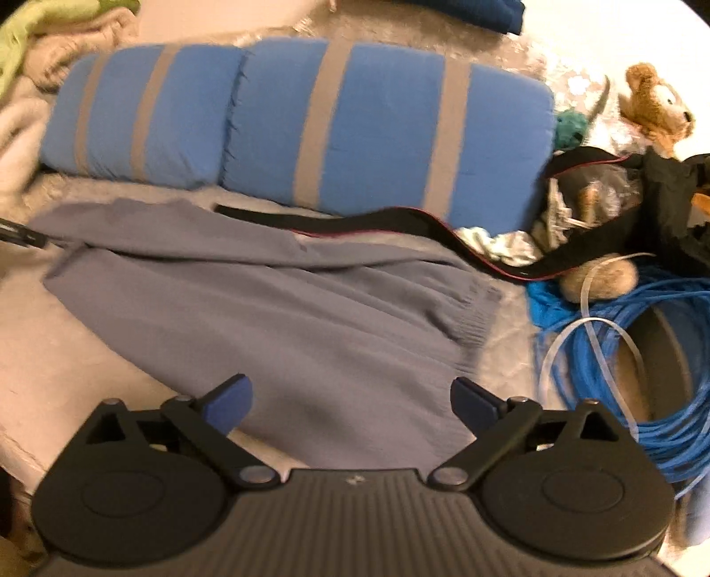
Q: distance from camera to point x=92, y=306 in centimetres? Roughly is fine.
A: Around 32 centimeters
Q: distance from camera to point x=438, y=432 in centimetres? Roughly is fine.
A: Around 26 centimeters
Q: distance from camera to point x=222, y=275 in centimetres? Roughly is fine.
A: Around 39 centimeters
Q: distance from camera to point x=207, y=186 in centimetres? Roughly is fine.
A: Around 61 centimeters
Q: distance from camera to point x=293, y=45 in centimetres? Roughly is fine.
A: Around 49 centimeters
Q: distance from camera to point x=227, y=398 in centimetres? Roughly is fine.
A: Around 10 centimeters
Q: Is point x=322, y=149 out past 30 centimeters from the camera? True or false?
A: True
